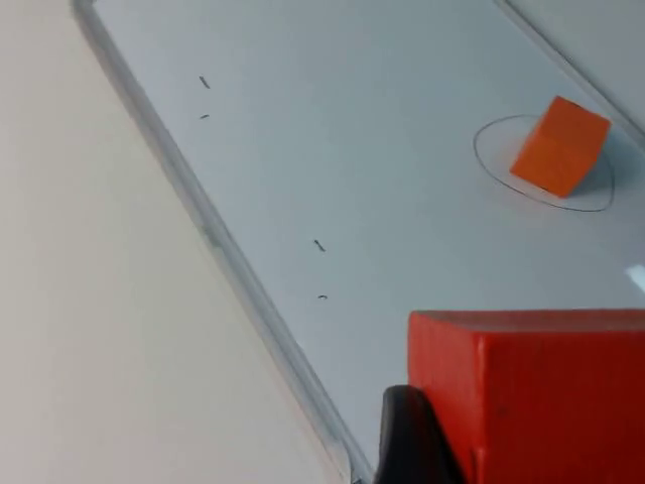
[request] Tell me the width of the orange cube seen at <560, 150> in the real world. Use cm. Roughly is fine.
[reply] Best guess: 5 cm.
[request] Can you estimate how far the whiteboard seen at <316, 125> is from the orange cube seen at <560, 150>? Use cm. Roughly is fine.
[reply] 20 cm
